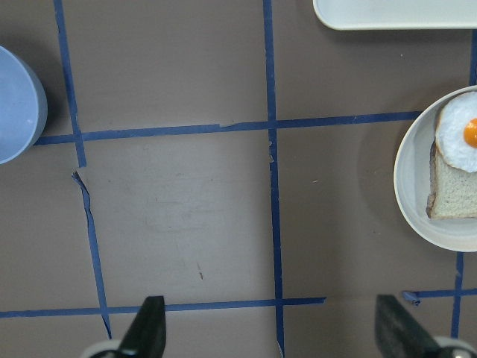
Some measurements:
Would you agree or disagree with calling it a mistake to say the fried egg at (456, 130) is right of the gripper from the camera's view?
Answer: disagree
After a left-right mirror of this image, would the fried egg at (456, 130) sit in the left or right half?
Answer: left
